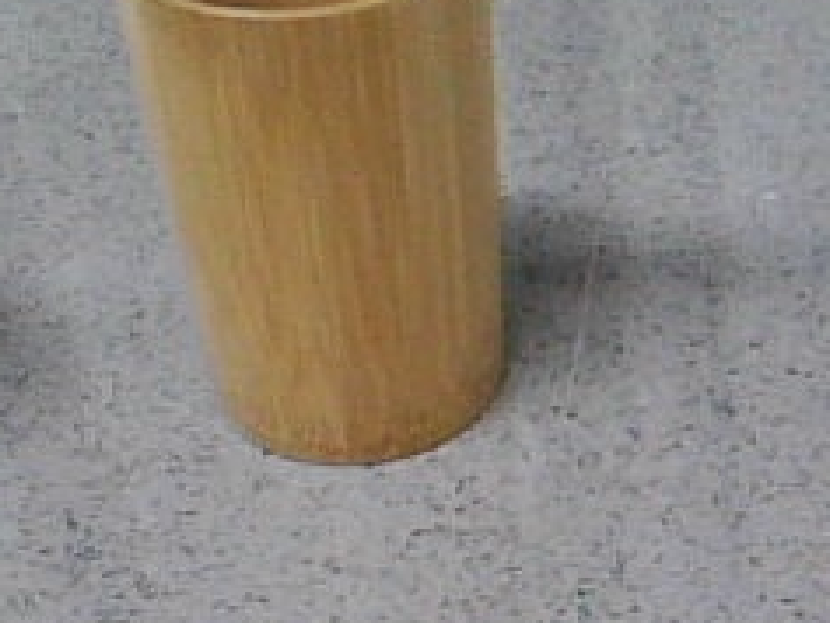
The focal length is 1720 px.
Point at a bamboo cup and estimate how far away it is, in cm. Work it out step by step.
Position in the image: (320, 96)
Edges: (170, 191), (497, 113)
Size in pixels = sqrt((497 - 170)^2 + (191 - 113)^2) = 336 px
Actual size ≈ 7.6 cm
Distance = focal length * actual size / size in pixels = 1720 * 7.6 / 336 = 38.9 cm
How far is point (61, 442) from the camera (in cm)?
44.6
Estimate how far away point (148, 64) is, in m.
0.37
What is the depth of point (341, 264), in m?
0.39
